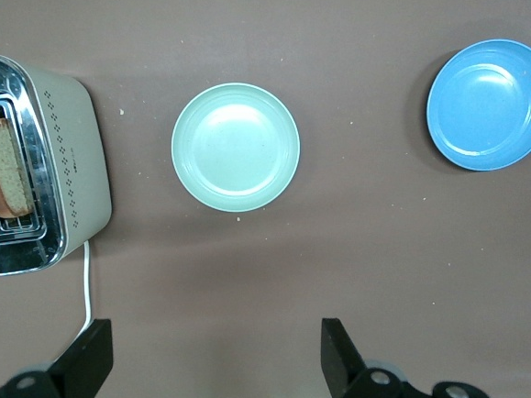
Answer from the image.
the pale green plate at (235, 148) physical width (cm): 20.1
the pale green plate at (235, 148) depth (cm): 56.7
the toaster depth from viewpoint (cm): 45.0
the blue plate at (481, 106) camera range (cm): 55.7
